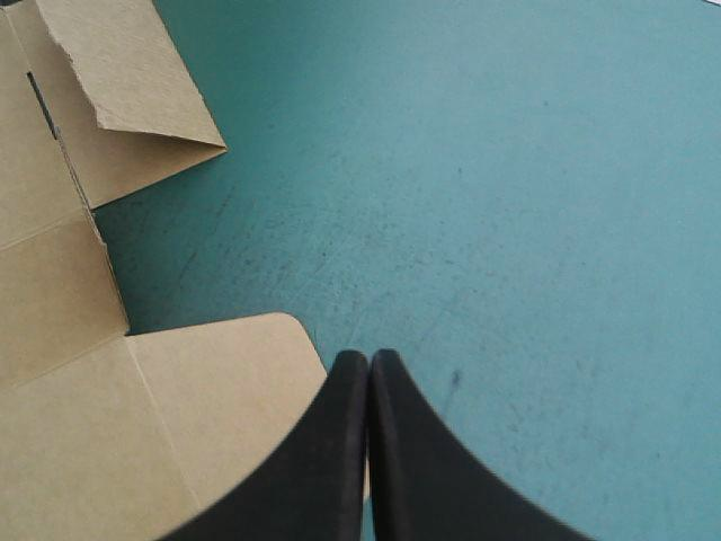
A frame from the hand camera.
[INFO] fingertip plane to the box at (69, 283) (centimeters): 23.5
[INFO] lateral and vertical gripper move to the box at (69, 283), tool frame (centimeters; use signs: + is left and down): (19.5, 8.3)
